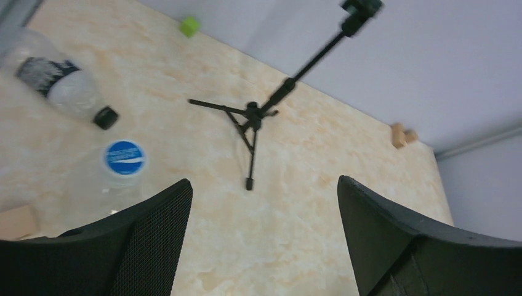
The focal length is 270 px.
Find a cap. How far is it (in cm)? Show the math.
Location: (106, 118)
Edge pixels: (99, 126), (112, 110)
Size in pixels = √((112 − 99)² + (126 − 110)²) = 21 px
Actual size ≈ 2.7 cm
Depth = focal length × actual size ÷ size in pixels = 270 × 2.7 ÷ 21 = 34.7 cm
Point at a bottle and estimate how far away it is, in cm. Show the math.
Location: (33, 61)
Edge pixels: (44, 98), (71, 60)
Size in pixels = √((71 − 44)² + (98 − 60)²) = 47 px
Actual size ≈ 5.7 cm
Depth = focal length × actual size ÷ size in pixels = 270 × 5.7 ÷ 47 = 32.7 cm
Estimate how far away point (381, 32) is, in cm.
53.9
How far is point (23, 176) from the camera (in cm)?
31.3
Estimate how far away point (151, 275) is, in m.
0.094
